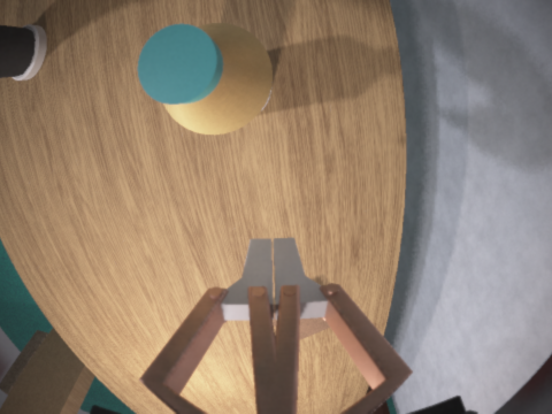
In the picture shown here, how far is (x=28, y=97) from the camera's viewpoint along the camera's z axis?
0.24 metres

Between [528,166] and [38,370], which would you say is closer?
[528,166]

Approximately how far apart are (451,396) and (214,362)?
2.535 ft

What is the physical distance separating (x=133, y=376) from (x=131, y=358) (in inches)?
4.40

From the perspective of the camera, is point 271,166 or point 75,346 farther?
point 75,346

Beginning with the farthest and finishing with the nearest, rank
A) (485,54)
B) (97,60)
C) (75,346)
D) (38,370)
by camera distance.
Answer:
(38,370) > (75,346) > (485,54) > (97,60)

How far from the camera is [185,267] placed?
1.180 feet

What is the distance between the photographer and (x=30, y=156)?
278mm

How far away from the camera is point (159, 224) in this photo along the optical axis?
0.33m

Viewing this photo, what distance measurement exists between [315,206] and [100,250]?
0.34 m

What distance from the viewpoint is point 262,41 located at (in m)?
0.24

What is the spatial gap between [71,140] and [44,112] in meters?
0.08

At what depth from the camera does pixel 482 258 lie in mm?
491

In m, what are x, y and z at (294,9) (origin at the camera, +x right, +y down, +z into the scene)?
(0.024, -0.221, 0.229)

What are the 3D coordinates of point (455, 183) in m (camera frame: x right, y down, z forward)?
(0.496, -0.064, 0.587)

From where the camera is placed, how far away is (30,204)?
12.24 inches

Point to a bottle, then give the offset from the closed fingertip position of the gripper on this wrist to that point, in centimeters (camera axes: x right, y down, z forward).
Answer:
(194, 68), offset (-2.6, -6.6, -4.4)

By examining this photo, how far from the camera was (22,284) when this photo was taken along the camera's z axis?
5.013 feet
